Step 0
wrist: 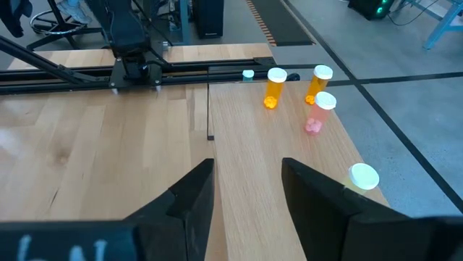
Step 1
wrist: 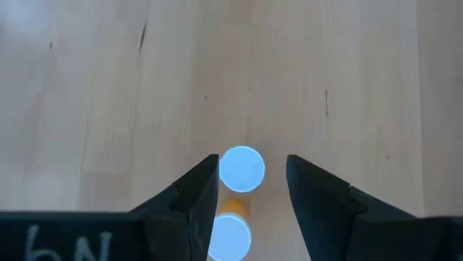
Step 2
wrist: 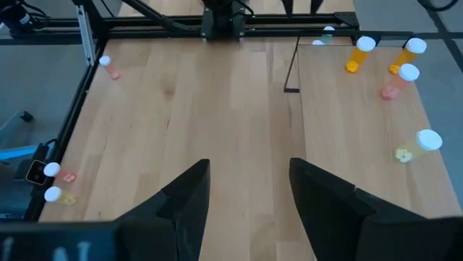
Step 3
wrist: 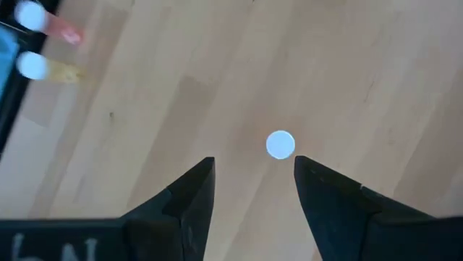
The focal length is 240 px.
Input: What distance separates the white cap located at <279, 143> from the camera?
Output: 0.216 m
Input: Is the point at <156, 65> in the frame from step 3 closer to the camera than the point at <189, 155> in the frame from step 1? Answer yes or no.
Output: No
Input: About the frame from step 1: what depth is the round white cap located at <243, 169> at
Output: 0.128 m
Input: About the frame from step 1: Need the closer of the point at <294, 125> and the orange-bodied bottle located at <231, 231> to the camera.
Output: The orange-bodied bottle located at <231, 231>
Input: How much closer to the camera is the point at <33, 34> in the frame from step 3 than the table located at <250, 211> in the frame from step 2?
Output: 0.162 m
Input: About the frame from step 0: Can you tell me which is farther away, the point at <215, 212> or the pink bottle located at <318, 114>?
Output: The point at <215, 212>
